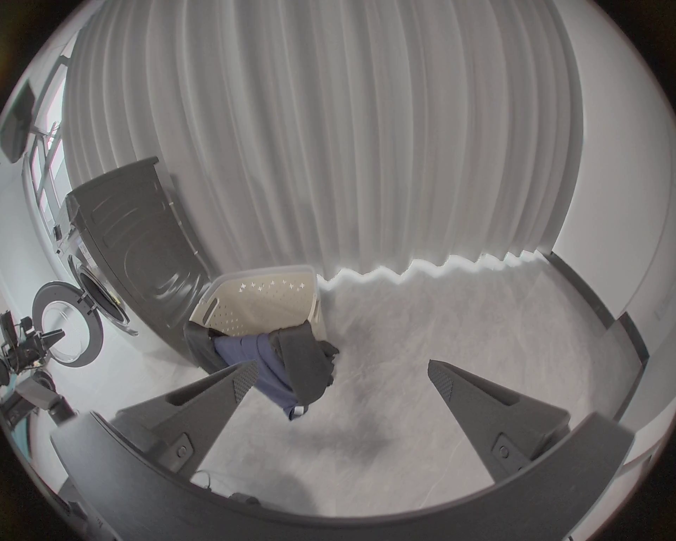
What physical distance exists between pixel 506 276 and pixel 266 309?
131.4 cm

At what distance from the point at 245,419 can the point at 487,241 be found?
144.9 cm

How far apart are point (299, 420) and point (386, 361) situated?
373 millimetres

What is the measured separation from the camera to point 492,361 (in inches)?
21.21

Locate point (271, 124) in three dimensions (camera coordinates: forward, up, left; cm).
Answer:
(56.8, 56.2, 25.9)

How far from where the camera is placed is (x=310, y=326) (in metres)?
0.384

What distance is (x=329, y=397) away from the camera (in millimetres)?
555

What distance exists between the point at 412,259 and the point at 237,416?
109.0 centimetres

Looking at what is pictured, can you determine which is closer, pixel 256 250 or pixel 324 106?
pixel 324 106

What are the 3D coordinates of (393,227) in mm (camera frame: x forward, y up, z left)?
(839, 207, -261)

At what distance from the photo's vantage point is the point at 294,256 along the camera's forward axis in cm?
91.1

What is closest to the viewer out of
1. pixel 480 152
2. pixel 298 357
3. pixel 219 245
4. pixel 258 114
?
pixel 298 357

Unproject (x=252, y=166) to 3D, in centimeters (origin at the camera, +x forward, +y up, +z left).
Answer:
(67.7, 44.3, 36.4)

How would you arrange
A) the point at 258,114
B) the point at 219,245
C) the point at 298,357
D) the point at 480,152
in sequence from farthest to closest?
the point at 219,245, the point at 480,152, the point at 258,114, the point at 298,357

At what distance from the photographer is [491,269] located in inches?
36.71

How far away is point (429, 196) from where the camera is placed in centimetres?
76.4

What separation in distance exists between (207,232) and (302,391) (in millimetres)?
878

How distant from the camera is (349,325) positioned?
790mm

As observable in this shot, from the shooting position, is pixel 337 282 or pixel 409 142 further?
pixel 337 282

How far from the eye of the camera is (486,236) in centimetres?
83.9

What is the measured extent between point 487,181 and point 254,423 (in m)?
1.399

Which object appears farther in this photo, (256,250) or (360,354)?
(256,250)

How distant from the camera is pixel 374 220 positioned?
81.0 centimetres
